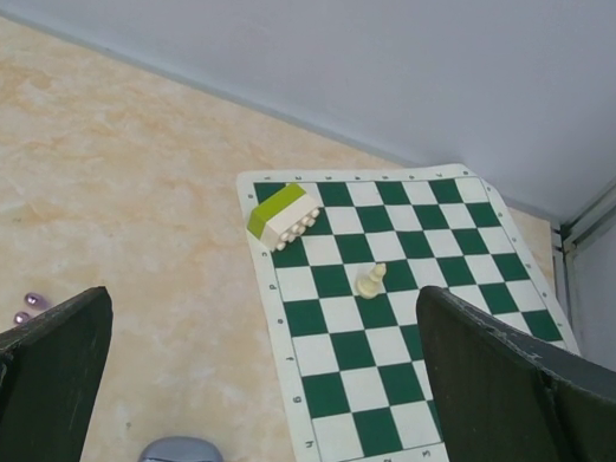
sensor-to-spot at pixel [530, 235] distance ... 64.6 cm
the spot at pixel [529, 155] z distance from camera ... 64.1 cm
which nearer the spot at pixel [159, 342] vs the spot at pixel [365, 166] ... The spot at pixel [159, 342]
